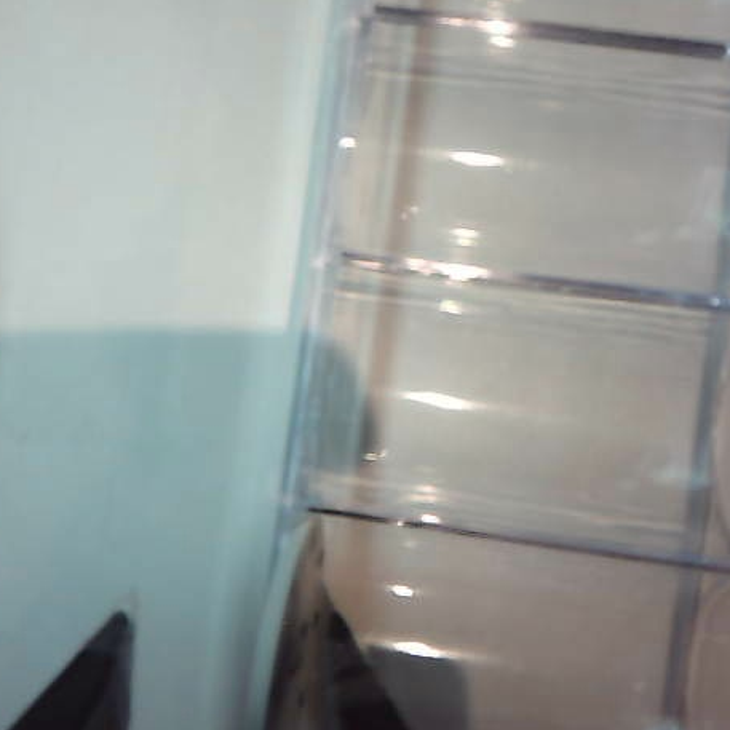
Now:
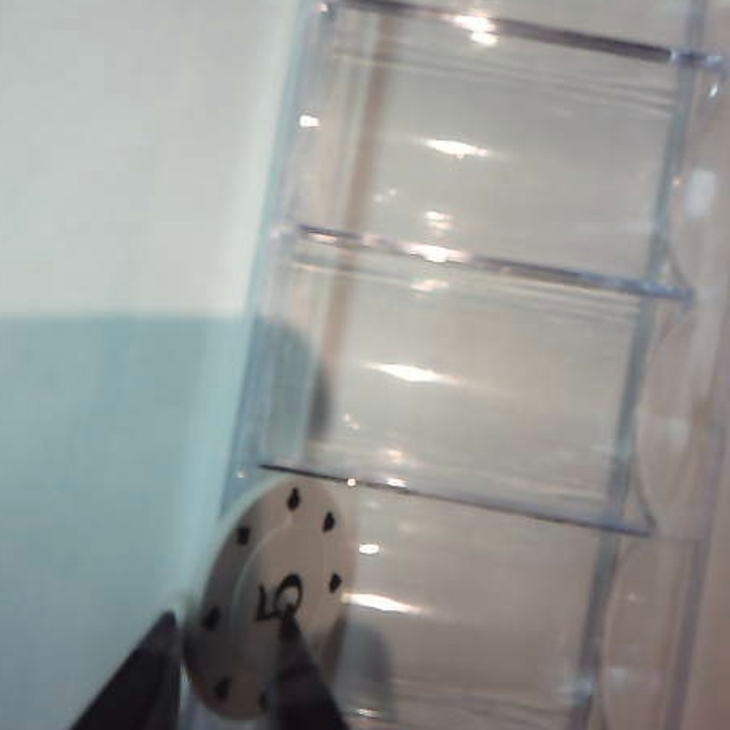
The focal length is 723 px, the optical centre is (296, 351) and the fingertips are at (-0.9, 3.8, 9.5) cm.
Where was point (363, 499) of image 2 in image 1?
[417, 540]
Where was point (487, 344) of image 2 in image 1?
[546, 368]
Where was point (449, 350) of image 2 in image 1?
[505, 376]
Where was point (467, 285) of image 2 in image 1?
[520, 306]
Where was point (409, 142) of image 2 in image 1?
[452, 159]
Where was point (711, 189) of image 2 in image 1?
out of view
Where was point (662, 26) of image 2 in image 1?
[717, 21]
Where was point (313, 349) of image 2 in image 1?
[360, 380]
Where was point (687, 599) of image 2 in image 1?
out of view
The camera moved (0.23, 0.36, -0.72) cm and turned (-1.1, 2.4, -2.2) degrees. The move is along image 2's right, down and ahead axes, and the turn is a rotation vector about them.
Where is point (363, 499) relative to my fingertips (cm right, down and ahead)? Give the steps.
In image 1: (417, 540)
Lens distortion: small
Corrected for the turn = (417, 540) rotated by (1.1, -2.4, 2.2) degrees = (379, 528)
Disparity in y = 528 - 499 = 29 px
Pixels from centre = 528 - 351 = 177 px
Depth = (focal length · move down - pixels from centre · move ahead) / disparity = (723 · 0.36 - 177 · (-0.72)) / 29 = (260.28 - (-127.44)) / 29 = 387.72 / 29 = 13.4 cm
Right of the camera = (x - centre x) · depth / focal length = (363 - 296) · 13.4 / 723 = 1.2 cm
Down from the camera = (y - centre y) · depth / focal length = (499 - 351) · 13.4 / 723 = 2.7 cm
From the fingertips = (right, down, depth) - fingertips = (1.2, 2.7, 13.4) - (-0.9, 3.8, 9.5) = (2.1, -1.1, 3.9) cm
Between the fingers? no
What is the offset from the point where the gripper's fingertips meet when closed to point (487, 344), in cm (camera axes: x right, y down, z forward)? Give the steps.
In image 1: (546, 368)
Lens distortion: small
Corrected for the turn = (546, 368) rotated by (1.1, -2.4, 2.2) degrees = (512, 363)
Disparity in x = 512 - 487 = 25 px
Pixels from centre = 512 - 296 = 216 px
Depth = (focal length · move right - pixels from centre · move ahead) / disparity = (723 · 0.23 - 216 · (-0.72)) / 25 = (166.29 - (-155.52)) / 25 = 321.81 / 25 = 12.9 cm
Right of the camera = (x - centre x) · depth / focal length = (487 - 296) · 12.9 / 723 = 3.4 cm
Down from the camera = (y - centre y) · depth / focal length = (344 - 351) · 12.9 / 723 = -0.1 cm
From the fingertips = (right, down, depth) - fingertips = (3.4, -0.1, 12.9) - (-0.9, 3.8, 9.5) = (4.3, -3.9, 3.4) cm
Between the fingers? no
